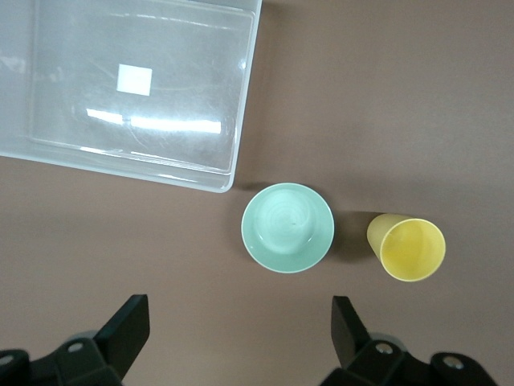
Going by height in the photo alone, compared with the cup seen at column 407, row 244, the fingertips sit lower.
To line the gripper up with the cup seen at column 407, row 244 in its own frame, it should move 8.5 in to the right and 1.1 in down.
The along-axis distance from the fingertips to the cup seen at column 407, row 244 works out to 10.4 in.
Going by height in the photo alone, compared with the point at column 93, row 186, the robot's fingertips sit lower.
